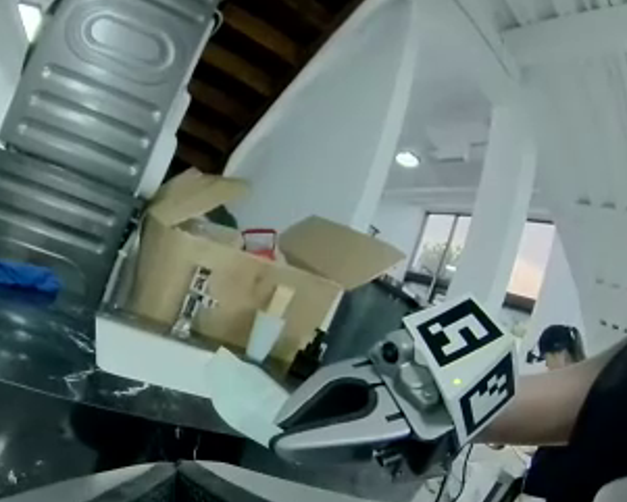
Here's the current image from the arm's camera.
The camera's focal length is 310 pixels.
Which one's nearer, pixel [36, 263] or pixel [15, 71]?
pixel [36, 263]

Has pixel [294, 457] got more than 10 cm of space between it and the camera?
Yes

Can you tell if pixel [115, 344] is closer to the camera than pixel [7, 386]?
No

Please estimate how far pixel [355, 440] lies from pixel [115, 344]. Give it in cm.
39.8

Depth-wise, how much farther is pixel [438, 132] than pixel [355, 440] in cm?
514.0

